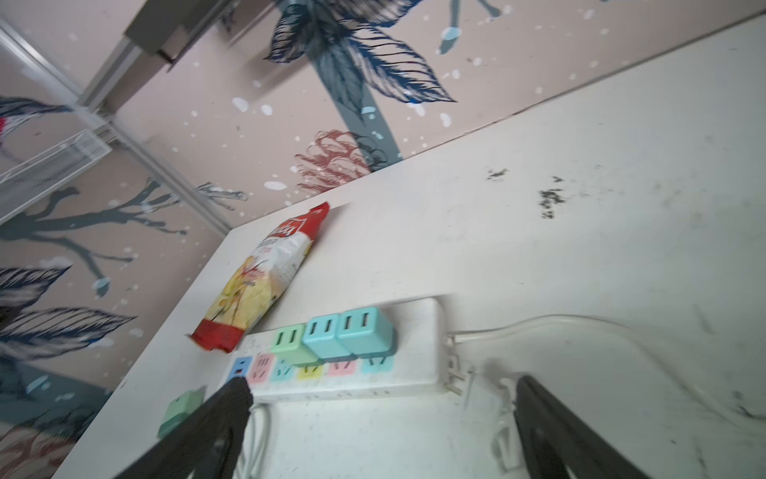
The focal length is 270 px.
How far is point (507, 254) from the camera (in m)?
0.30
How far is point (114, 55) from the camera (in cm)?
53.2
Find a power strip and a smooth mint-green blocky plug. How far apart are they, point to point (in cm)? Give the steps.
Power strip: pixel (411, 373), depth ≈ 23.5 cm
Smooth mint-green blocky plug: pixel (288, 348), depth ≈ 26.5 cm
Offset in the image plane ≈ 11.8 cm
Depth offset = 26.5 - 23.5 = 3.0 cm
Distance = sqrt(offset in the image plane^2 + depth offset^2) = sqrt(11.8^2 + 3.0^2) = 12.2 cm
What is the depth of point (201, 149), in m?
0.71
